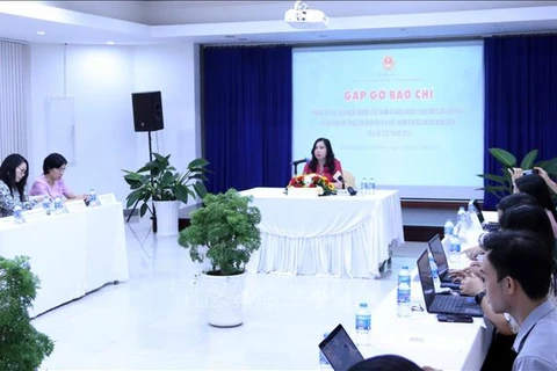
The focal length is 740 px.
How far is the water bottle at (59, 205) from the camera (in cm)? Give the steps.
Opposite edges: (57, 197), (59, 213)
Real size ≈ 12.8 cm
Size in pixels = √((59 - 57)² + (213 - 197)²) = 16 px
Distance = focal length · real size / size in pixels = 740 · 12.8 / 16 = 592.0 cm
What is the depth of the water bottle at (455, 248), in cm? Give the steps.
Opposite edges: (455, 234), (455, 263)
Real size ≈ 17.6 cm
Size in pixels = 263 - 234 = 29 px
Distance = focal length · real size / size in pixels = 740 · 17.6 / 29 = 449.1 cm
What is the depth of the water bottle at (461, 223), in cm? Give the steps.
Opposite edges: (464, 207), (459, 236)
Real size ≈ 22.3 cm
Size in pixels = √((464 - 459)² + (236 - 207)²) = 29 px
Distance = focal length · real size / size in pixels = 740 · 22.3 / 29 = 569.0 cm
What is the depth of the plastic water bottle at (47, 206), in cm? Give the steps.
Opposite edges: (46, 195), (47, 215)
Real size ≈ 15.3 cm
Size in pixels = √((47 - 46)² + (215 - 195)²) = 20 px
Distance = focal length · real size / size in pixels = 740 · 15.3 / 20 = 566.1 cm
